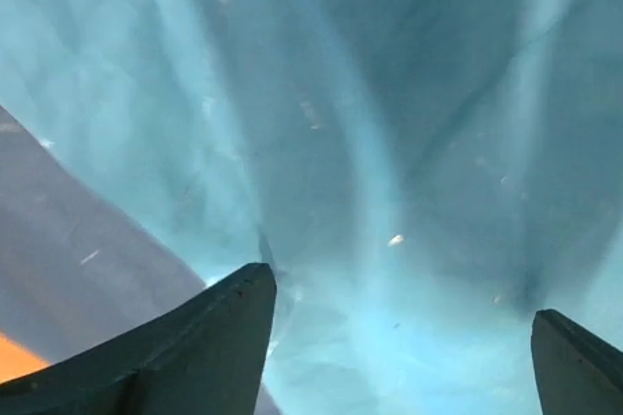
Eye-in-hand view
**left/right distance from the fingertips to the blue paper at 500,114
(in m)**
right 0.022

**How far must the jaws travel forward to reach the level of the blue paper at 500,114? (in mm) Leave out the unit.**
21

